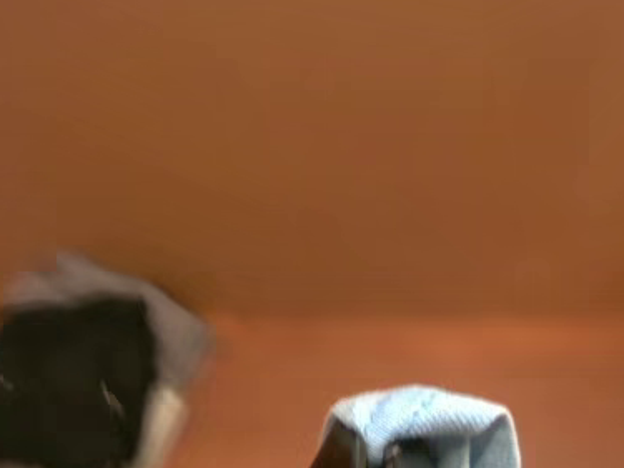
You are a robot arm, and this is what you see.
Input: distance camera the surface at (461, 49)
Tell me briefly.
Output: 20.5 inches, roughly.
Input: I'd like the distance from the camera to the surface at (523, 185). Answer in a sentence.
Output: It's roughly 24.8 inches from the lens.
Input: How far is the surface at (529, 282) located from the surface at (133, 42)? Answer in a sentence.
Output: My estimate is 22.8 inches.
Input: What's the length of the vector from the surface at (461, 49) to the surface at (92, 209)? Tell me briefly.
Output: 18.7 inches or so.
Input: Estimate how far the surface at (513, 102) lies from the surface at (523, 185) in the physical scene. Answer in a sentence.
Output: They're about 4.6 inches apart.
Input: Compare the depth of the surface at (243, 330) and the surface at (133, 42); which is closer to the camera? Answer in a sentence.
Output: The surface at (133, 42) is closer to the camera.
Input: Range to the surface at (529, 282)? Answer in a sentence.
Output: The surface at (529, 282) sits about 29.3 inches away.
